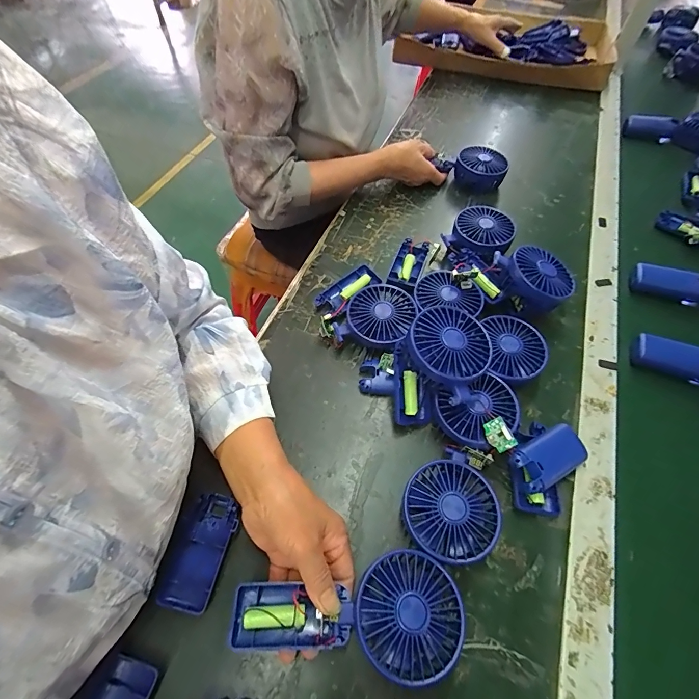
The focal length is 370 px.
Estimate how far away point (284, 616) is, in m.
0.29
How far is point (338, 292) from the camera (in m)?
0.50
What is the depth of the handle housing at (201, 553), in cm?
34.9
